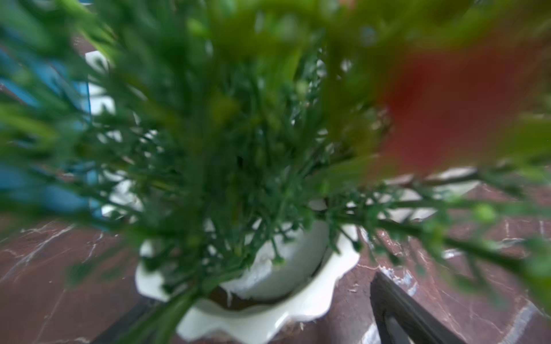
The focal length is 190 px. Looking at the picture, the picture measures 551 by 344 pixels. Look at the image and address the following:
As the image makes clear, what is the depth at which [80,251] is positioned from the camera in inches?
5.22

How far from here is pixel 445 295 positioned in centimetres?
12.6

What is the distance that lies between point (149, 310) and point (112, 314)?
0.075 m

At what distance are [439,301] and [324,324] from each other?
0.077 m

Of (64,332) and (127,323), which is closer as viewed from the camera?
(127,323)

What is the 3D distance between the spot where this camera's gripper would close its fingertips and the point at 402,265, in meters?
0.096

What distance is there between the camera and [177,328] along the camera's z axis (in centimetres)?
7.0

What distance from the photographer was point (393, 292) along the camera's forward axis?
0.256 ft

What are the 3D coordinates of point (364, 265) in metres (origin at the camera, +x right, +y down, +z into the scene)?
(0.062, 0.061, 0.134)

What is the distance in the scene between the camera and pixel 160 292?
71mm

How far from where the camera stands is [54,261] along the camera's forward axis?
5.07 inches

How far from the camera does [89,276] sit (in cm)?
12.5

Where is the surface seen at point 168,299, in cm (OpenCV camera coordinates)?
(-3.7, 4.2, 6.7)

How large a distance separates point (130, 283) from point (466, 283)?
223 mm

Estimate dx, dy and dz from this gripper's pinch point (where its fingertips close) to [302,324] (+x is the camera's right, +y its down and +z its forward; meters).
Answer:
(0.016, 0.036, 0.020)

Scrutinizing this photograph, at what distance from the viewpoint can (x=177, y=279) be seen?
6.9 centimetres

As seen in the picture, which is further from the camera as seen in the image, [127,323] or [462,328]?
[462,328]

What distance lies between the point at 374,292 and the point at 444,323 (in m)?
0.071

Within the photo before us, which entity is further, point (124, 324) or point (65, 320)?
point (65, 320)

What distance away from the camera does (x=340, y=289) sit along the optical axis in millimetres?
126

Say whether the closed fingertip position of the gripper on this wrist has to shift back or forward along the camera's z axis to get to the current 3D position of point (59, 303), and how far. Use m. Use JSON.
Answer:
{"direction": "forward", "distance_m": 0.022}

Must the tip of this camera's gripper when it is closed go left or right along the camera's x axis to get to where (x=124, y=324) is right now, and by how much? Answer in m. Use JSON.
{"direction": "left", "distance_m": 0.050}

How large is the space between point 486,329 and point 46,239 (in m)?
0.295

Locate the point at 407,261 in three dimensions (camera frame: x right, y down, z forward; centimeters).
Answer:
(9.3, 6.0, 13.5)
